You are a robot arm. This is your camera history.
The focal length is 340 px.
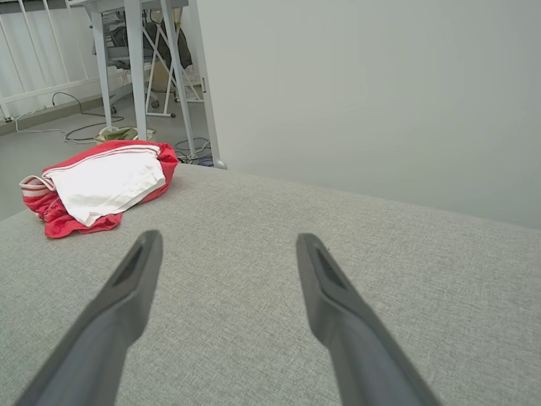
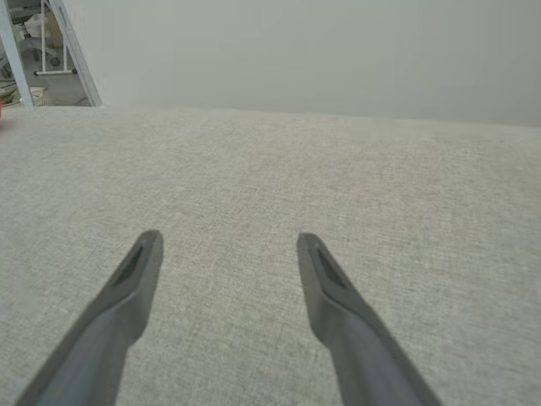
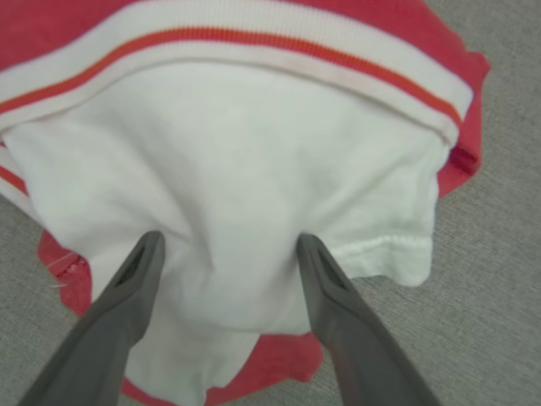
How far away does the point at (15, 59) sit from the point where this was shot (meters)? 0.088 m
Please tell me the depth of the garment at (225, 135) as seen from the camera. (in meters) 0.086 m
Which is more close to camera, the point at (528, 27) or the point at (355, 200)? the point at (355, 200)
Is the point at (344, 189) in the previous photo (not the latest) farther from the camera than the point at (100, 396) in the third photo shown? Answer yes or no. yes
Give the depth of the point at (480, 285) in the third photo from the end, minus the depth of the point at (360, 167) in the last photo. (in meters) 0.177 m
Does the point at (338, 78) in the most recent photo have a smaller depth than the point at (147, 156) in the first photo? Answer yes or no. yes
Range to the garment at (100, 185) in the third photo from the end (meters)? 0.407 m
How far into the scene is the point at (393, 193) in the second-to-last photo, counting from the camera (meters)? 0.205 m
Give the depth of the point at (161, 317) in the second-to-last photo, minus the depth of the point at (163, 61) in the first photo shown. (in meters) -2.234 m
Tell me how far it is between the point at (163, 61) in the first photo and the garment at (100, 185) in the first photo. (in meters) 2.279 m
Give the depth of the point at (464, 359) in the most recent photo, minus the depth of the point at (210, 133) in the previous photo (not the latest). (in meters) -0.150 m
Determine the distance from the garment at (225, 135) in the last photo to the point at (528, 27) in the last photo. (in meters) 0.169 m
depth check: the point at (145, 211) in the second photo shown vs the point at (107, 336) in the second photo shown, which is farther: the point at (145, 211) in the second photo shown
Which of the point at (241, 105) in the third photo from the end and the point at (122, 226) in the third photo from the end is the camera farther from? the point at (241, 105) in the third photo from the end
